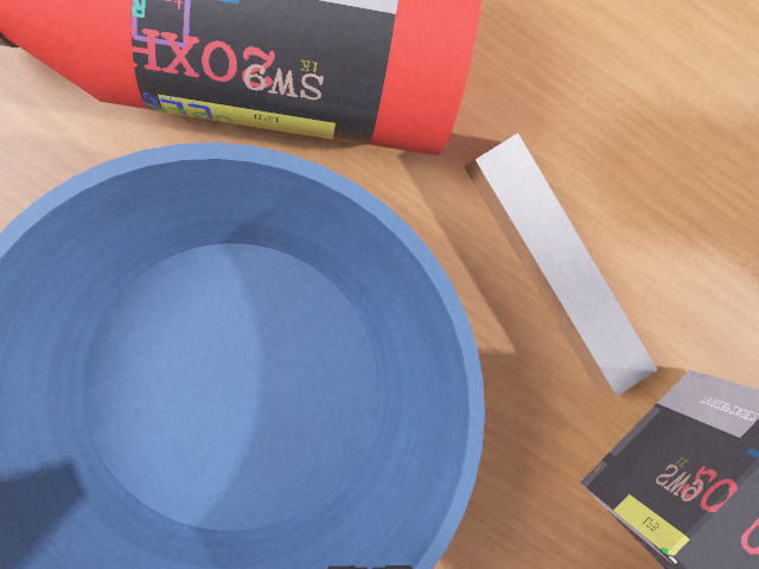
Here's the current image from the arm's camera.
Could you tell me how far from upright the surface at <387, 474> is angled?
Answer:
27°
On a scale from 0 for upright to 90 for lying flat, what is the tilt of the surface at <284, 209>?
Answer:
26°
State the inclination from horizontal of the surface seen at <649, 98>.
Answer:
0°
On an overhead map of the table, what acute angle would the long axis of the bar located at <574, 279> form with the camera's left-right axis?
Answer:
58°
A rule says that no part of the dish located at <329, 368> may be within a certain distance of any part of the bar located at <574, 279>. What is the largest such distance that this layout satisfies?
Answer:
3 centimetres
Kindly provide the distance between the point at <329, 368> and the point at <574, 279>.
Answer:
6 centimetres
